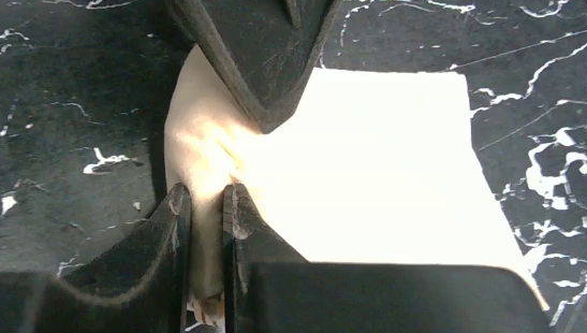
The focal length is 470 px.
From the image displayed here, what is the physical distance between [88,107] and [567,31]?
0.815 feet

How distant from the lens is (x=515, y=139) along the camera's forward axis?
233mm

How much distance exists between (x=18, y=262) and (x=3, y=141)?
0.042 metres

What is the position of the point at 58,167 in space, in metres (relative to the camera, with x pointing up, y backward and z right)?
(0.000, -0.155, -0.083)

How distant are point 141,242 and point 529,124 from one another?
20.8 centimetres

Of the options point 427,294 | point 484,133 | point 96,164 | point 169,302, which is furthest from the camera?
point 484,133

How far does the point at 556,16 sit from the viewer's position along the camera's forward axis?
26.4 cm

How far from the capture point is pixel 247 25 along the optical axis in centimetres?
11.1

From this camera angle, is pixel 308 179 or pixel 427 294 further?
pixel 308 179

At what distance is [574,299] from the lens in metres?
0.222

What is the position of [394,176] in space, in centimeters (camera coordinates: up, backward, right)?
(-0.4, -19.0, 3.9)

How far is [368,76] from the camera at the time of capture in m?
0.198

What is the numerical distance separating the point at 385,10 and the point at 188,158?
13.1 centimetres

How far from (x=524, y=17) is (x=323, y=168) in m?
0.155

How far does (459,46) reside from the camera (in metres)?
0.234

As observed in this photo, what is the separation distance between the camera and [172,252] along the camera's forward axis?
0.292 feet

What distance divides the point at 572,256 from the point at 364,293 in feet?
0.754

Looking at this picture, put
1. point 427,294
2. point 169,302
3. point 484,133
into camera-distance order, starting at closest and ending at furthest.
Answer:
point 427,294 < point 169,302 < point 484,133

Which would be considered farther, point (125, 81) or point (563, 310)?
point (563, 310)

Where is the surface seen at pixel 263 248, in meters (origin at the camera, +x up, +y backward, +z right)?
(-0.016, -0.091, -0.006)

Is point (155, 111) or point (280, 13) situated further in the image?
point (155, 111)

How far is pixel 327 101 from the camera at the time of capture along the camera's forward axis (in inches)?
7.35

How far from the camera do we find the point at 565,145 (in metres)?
0.243
